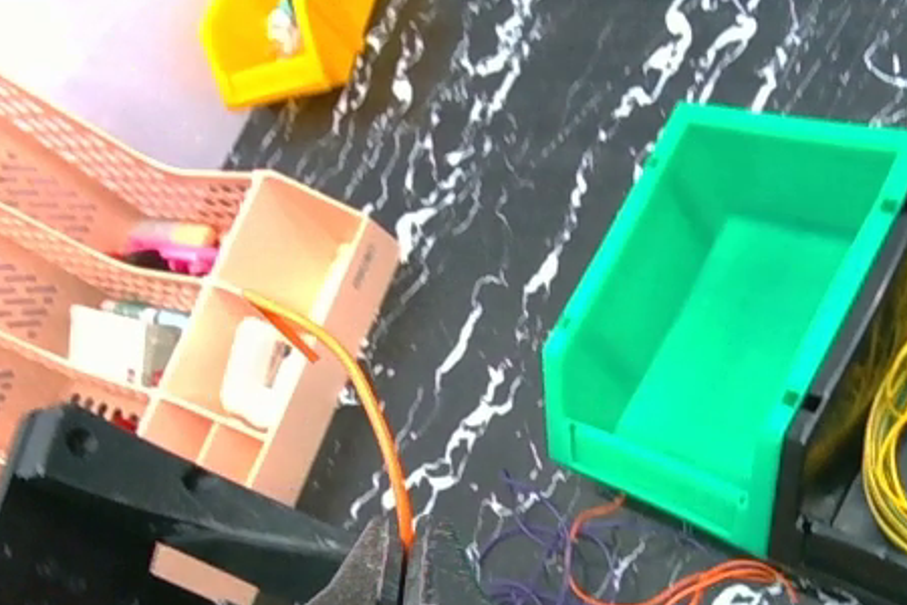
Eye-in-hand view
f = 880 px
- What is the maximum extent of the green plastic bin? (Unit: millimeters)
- 183 millimetres
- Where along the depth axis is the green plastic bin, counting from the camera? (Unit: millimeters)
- 464 millimetres
